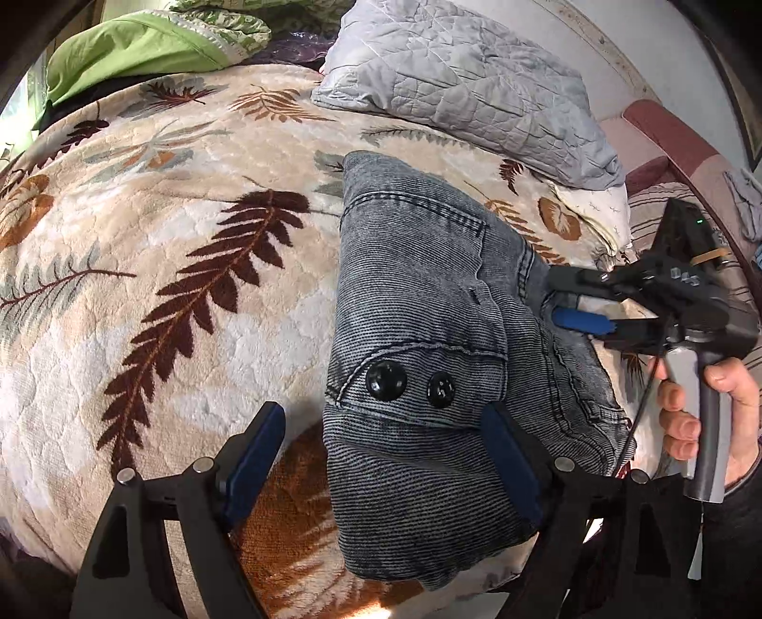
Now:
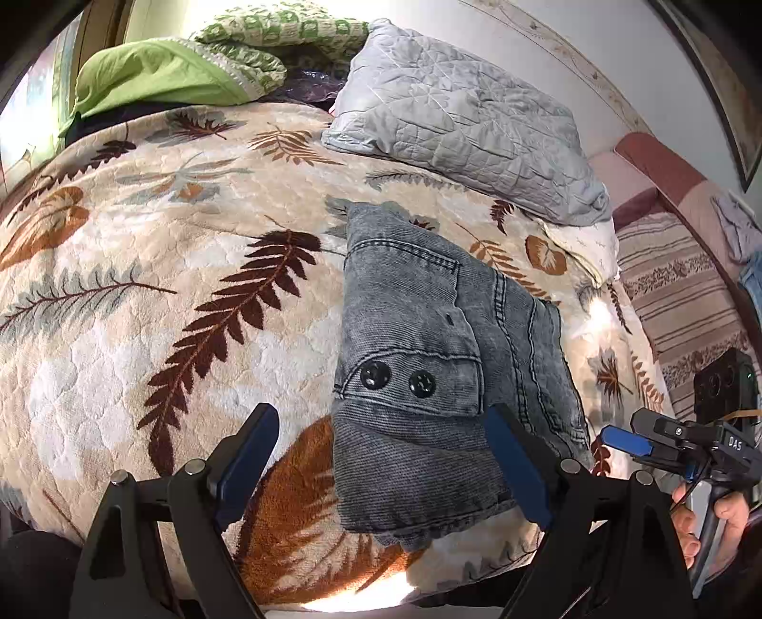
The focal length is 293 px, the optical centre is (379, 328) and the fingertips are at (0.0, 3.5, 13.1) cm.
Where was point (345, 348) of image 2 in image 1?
[342, 338]
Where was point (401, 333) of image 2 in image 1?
[418, 318]
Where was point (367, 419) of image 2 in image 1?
[372, 437]
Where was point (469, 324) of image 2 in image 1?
[496, 303]
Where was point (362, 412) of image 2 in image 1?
[366, 430]
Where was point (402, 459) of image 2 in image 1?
[421, 490]
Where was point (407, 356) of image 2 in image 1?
[427, 352]
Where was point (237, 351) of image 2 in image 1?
[206, 343]
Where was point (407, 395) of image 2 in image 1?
[425, 406]
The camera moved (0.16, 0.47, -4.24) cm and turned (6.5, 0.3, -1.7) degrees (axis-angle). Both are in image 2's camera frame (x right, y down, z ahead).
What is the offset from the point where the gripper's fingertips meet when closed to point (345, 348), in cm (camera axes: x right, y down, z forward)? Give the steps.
Same point in image 1: (342, 338)
Lens distortion: small
Without the rotation = (342, 338) rotated by (-6.5, -0.3, 1.7) degrees = (339, 370)
Parallax in y = 370 − 348 = 22 px
Pixels from centre = 370 − 328 = 42 px
Depth = (focal length × move down − pixels from centre × move ahead) ÷ parallax = (293 × 0.47 − 42 × (-4.24)) ÷ 22 = (137.71 − (-178.08)) ÷ 22 = 315.79 ÷ 22 = 14.4 cm
Right of the camera = (x − centre x) × depth ÷ focal length = (345 − 379) × 14.4 ÷ 293 = -1.7 cm
Down from the camera = (y − centre y) × depth ÷ focal length = (348 − 328) × 14.4 ÷ 293 = 1.0 cm
Offset = (right, down, depth) − fingertips = (-1.7, 1.0, 14.4) − (0.0, 3.5, 13.1) = (-1.7, -2.5, 1.3) cm
Between the fingers? no
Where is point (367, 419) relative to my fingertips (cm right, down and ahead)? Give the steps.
Same point in image 1: (372, 437)
Lens distortion: small
Without the rotation = (372, 437) rotated by (-6.5, -0.3, 1.7) degrees = (366, 476)
Parallax in y = 476 − 419 = 57 px
Pixels from centre = 476 − 328 = 148 px
Depth = (focal length × move down − pixels from centre × move ahead) ÷ parallax = (293 × 0.47 − 148 × (-4.24)) ÷ 57 = (137.71 − (-627.52)) ÷ 57 = 765.23 ÷ 57 = 13.4 cm
Right of the camera = (x − centre x) × depth ÷ focal length = (367 − 379) × 13.4 ÷ 293 = -0.5 cm
Down from the camera = (y − centre y) × depth ÷ focal length = (419 − 328) × 13.4 ÷ 293 = 4.2 cm
Offset = (right, down, depth) − fingertips = (-0.5, 4.2, 13.4) − (0.0, 3.5, 13.1) = (-0.5, 0.7, 0.3) cm
Between the fingers? yes
